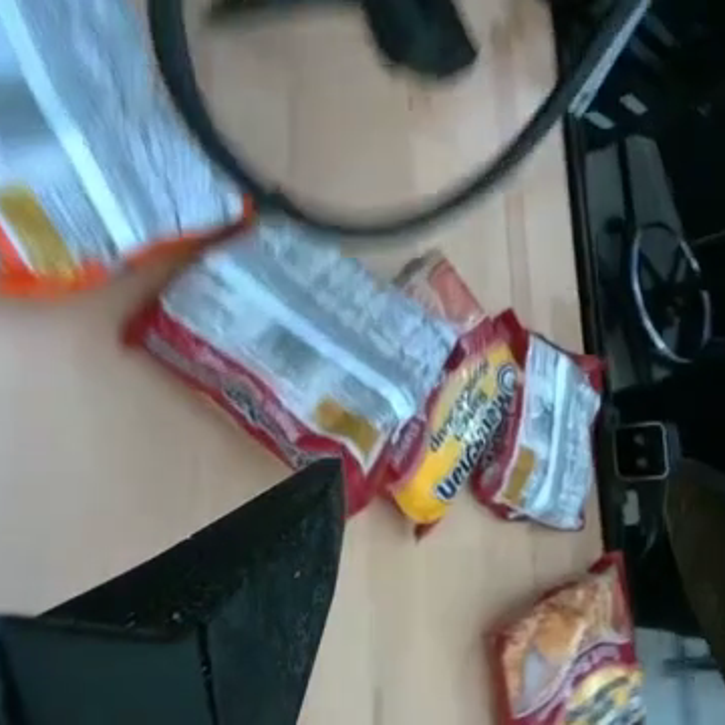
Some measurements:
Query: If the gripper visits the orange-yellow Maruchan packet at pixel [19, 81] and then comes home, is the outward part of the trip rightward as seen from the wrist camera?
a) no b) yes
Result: a
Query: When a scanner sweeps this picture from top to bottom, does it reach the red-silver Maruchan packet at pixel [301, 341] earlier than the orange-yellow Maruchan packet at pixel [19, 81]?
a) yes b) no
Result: b
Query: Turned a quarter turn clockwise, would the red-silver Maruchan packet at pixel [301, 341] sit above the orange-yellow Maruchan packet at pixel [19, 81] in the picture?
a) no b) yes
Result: a
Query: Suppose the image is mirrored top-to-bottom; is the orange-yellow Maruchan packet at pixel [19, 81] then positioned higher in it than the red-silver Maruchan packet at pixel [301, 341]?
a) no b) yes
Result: a
